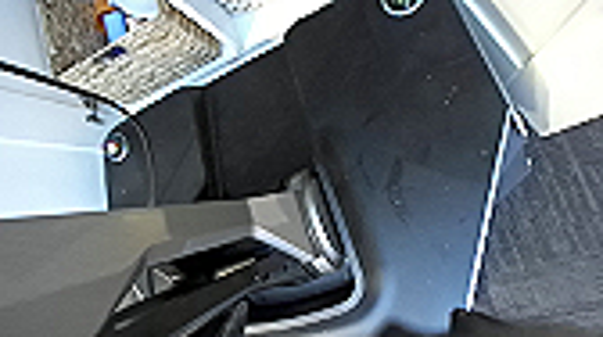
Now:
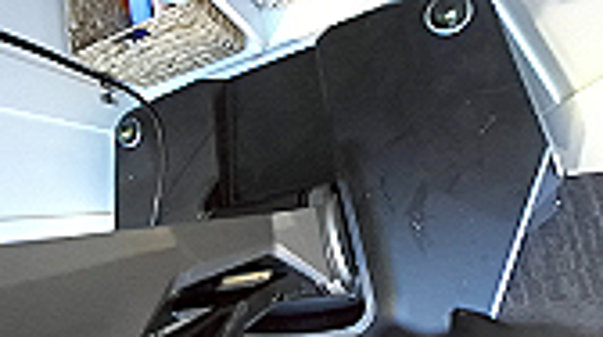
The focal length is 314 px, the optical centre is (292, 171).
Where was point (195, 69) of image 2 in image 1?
[176, 80]
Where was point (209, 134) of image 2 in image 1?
[193, 139]
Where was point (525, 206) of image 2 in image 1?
[493, 168]
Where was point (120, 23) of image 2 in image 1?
[97, 43]
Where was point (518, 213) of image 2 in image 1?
[487, 175]
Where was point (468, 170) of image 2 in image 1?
[437, 141]
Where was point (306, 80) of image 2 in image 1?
[280, 76]
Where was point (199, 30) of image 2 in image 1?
[174, 41]
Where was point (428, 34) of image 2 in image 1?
[386, 16]
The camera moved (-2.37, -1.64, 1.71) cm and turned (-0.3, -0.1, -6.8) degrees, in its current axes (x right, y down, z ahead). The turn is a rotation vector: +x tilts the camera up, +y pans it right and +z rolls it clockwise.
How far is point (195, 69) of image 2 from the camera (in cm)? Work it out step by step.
Match in image 1: (176, 80)
Lens distortion: small
Without the rotation = (176, 80) rotated by (0.3, 0.1, 6.8) degrees = (188, 65)
Parallax in x = 188 − 195 = -7 px, too small to triangulate
Depth ≈ 75.5 cm
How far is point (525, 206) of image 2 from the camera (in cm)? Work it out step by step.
Match in image 1: (493, 168)
Lens distortion: small
Without the rotation = (493, 168) rotated by (0.3, 0.1, 6.8) degrees = (493, 190)
Parallax in x = 493 − 525 = -32 px
Pixels from centre = 493 − 292 = 201 px
Depth = (focal length × move right − pixels from centre × move ahead) / parallax = (314 × (-2.37) − 201 × 1.71) / (-32) = (-744.18 − 343.71) / (-32) = -1087.89 / (-32) = 34.0 cm
